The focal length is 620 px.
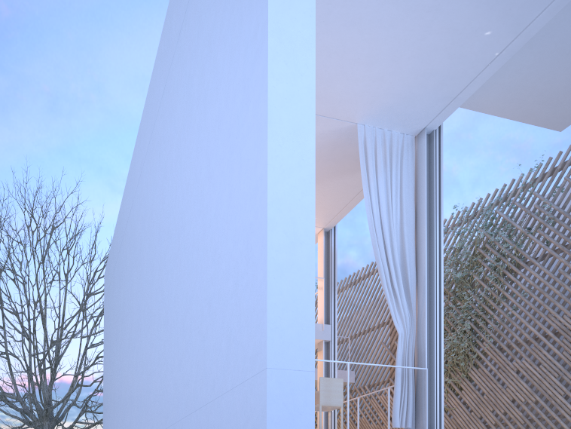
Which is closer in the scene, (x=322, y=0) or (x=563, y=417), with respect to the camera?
(x=322, y=0)

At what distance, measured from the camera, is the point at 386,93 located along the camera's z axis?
16.7 ft

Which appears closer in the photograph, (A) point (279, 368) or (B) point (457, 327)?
(A) point (279, 368)

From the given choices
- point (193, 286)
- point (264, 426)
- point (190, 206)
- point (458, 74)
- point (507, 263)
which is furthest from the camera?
point (507, 263)

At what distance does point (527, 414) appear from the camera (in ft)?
19.5

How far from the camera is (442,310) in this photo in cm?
492

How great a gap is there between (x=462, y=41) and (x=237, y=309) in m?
2.69

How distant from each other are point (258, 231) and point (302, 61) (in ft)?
2.13

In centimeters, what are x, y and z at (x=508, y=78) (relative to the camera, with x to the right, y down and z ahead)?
(160, -89, 535)

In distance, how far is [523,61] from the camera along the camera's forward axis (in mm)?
5197

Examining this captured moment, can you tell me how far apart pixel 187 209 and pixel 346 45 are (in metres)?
1.49

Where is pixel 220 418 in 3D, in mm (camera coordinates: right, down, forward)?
(-295, 871, 2755)

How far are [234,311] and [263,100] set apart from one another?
788 mm

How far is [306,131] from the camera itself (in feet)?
8.78

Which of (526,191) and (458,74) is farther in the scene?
(526,191)

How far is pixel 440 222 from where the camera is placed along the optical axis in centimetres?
521

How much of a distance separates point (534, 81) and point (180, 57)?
2.59 metres

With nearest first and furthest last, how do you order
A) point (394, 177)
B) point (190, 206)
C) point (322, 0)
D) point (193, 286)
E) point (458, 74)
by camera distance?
point (193, 286)
point (190, 206)
point (322, 0)
point (458, 74)
point (394, 177)

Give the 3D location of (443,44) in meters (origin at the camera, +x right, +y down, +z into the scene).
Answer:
(0.97, -0.96, 4.67)

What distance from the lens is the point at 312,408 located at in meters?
2.25

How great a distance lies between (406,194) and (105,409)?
18.1 ft

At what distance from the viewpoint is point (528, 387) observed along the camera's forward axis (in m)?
5.99

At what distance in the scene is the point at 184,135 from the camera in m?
4.28
